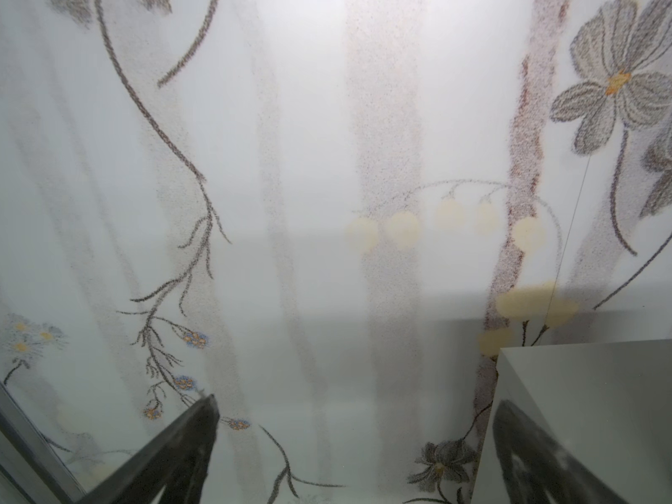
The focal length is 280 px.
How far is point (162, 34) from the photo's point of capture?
19.9cm

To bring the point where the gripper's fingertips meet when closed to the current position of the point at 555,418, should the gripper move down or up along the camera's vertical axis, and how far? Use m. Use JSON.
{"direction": "down", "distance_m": 0.031}

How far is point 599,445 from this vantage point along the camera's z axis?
125mm

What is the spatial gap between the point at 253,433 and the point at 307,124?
0.348m

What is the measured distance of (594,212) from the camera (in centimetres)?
24.0

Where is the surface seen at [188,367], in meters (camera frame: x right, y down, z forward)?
(-0.161, 0.119, 0.323)

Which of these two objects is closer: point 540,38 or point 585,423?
point 585,423

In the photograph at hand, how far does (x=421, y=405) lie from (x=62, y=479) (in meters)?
0.467

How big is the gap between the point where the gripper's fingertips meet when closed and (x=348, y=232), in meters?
0.175

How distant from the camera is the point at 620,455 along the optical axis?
12.1 centimetres

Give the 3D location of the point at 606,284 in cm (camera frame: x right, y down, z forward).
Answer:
(27.6, 3.1, 26.9)

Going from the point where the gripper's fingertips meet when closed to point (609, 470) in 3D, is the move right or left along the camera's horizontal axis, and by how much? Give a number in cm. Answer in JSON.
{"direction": "right", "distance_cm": 11.5}

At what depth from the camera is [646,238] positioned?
248 mm

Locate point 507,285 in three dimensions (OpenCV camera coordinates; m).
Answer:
(0.173, 0.031, 0.273)

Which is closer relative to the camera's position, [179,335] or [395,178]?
[395,178]

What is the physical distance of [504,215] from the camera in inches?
9.65

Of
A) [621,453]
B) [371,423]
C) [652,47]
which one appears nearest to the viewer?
[621,453]

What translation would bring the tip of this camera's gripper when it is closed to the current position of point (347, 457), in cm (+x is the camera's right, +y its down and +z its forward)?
(1.2, 20.8, 28.5)

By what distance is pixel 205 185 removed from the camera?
0.790ft

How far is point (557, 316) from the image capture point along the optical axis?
28.5cm

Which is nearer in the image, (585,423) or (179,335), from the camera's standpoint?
(585,423)

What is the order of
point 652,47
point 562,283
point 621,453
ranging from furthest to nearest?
point 562,283, point 652,47, point 621,453

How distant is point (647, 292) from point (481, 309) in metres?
0.171

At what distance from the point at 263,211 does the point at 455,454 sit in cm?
38.4

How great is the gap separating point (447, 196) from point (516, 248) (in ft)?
0.284

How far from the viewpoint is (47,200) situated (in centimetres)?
24.7

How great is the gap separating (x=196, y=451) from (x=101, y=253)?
9.95 inches
